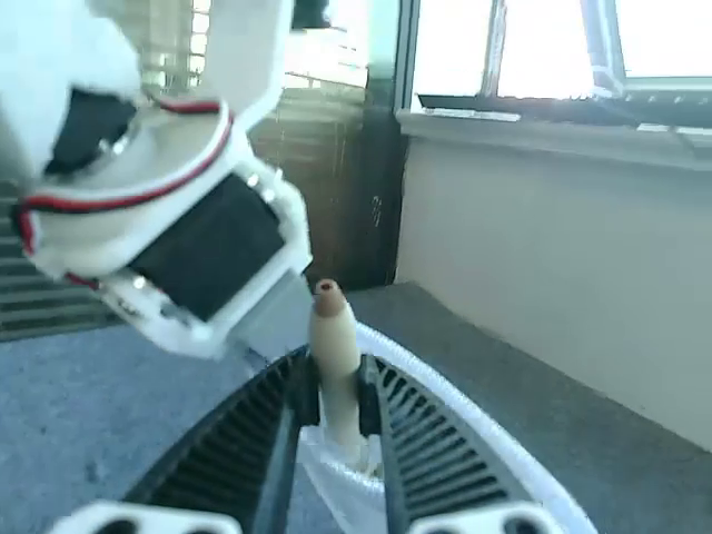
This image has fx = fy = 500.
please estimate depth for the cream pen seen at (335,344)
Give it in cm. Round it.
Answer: roughly 12 centimetres
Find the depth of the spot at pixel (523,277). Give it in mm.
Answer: roughly 594 millimetres
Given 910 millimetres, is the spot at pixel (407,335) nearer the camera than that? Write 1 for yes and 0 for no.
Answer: 1
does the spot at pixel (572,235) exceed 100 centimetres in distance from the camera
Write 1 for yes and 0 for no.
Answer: 0
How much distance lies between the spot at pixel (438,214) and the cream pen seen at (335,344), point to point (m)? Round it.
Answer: roughly 0.61 metres
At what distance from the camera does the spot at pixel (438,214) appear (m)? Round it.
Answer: roughly 0.71 metres
